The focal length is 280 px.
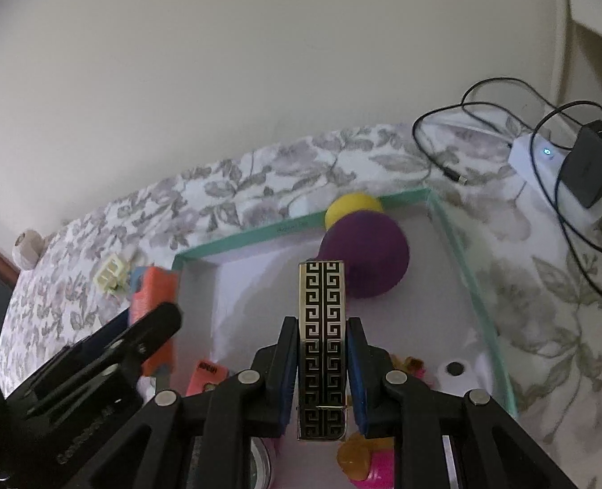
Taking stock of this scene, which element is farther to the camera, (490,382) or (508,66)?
(508,66)

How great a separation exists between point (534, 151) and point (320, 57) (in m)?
0.26

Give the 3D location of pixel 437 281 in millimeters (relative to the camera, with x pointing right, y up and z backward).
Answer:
(95, -25, -174)

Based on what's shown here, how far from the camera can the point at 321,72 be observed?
29.2 centimetres

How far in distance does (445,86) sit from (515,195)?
0.19m

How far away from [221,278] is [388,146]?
0.22m

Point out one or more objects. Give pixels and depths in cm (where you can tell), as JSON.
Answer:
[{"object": "charger", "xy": [591, 170]}, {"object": "pink duck toy", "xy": [369, 465], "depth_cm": 9.5}]

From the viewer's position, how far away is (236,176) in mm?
325

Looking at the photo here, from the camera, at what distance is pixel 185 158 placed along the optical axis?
15.65 inches

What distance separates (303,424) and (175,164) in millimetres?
428

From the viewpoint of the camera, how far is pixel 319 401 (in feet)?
0.32

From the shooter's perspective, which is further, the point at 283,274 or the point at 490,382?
the point at 283,274

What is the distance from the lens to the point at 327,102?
12.73 inches

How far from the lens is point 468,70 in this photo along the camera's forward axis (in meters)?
0.26

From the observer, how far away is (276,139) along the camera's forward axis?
1.216 feet

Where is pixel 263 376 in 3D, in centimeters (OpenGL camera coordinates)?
(-1.2, -4.1, -7.8)

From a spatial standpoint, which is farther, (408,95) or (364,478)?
(408,95)

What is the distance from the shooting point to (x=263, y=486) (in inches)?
3.90
